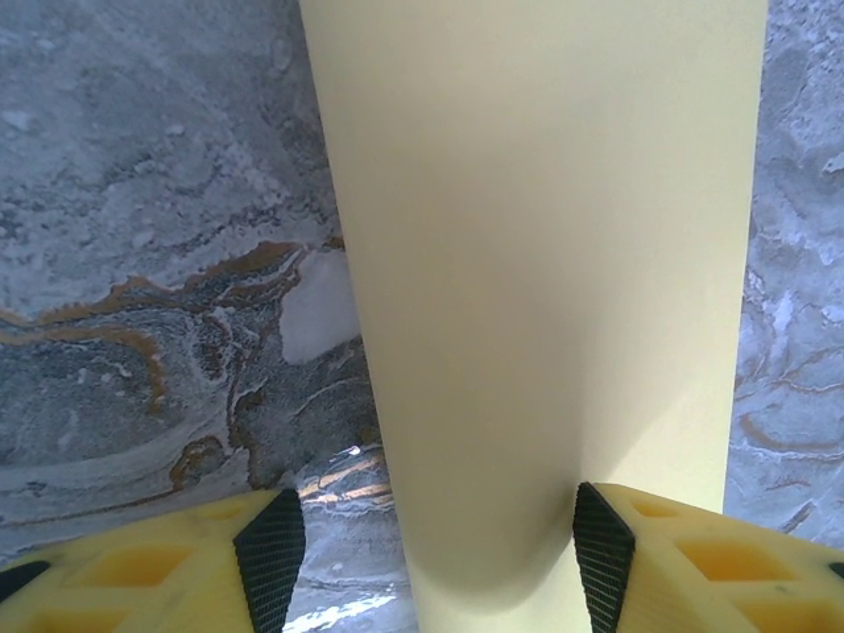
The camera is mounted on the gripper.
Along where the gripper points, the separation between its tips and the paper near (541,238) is 1.9 centimeters.
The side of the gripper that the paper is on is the right.
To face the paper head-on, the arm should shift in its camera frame up.
